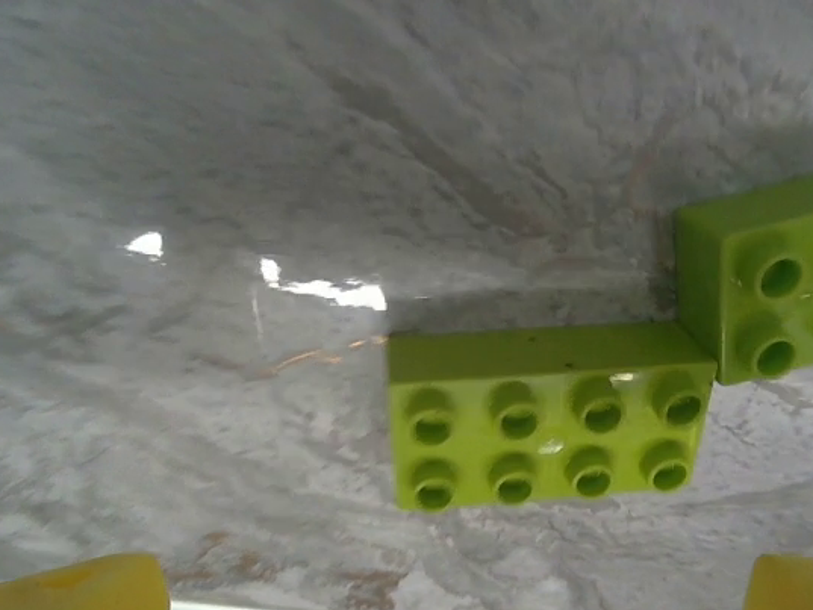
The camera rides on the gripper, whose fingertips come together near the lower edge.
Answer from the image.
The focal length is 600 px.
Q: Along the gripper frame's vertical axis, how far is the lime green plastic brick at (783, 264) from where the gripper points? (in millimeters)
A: Go 43 millimeters up.
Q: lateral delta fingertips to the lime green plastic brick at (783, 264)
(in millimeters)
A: Looks like 57 millimeters to the right.
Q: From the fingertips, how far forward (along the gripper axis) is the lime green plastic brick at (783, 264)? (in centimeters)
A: 3.2 centimeters in the pointing direction.
